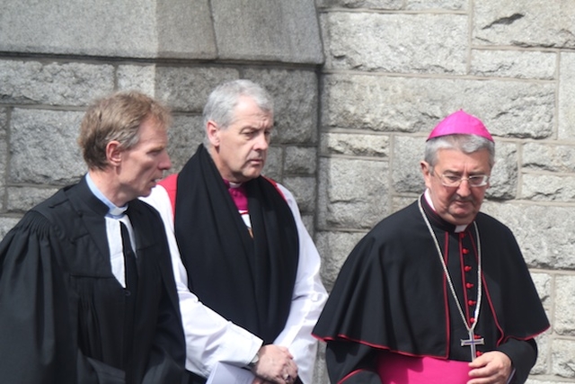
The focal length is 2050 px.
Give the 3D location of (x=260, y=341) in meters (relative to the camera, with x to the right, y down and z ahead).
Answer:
(-0.11, 0.58, 8.03)

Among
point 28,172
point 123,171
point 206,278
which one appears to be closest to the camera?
point 123,171

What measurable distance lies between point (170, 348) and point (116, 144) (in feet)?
2.93

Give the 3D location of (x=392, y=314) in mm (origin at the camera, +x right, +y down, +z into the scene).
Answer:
(385, 449, 7532)

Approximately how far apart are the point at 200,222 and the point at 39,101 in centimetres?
199

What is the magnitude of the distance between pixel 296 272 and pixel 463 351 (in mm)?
1306

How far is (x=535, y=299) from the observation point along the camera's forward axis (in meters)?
8.12

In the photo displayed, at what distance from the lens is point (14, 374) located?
20.5 ft

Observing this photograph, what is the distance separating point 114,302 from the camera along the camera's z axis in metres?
6.73

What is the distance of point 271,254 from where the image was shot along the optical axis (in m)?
8.41

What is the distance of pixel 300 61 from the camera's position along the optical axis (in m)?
11.2

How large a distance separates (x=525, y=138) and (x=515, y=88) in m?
0.28

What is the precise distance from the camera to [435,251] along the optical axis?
7.70 metres

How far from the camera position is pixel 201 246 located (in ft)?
27.1

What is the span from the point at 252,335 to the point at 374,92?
144 inches

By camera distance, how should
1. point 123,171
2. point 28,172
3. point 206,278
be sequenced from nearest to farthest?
point 123,171
point 206,278
point 28,172

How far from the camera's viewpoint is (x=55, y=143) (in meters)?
10.0

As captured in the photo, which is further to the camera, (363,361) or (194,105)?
(194,105)

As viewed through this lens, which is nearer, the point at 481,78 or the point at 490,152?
the point at 490,152

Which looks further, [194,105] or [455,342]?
[194,105]

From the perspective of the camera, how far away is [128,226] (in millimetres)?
7052

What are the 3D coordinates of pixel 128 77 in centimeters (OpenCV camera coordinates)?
(-78, -56, 1010)

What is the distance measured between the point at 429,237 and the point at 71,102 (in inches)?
114
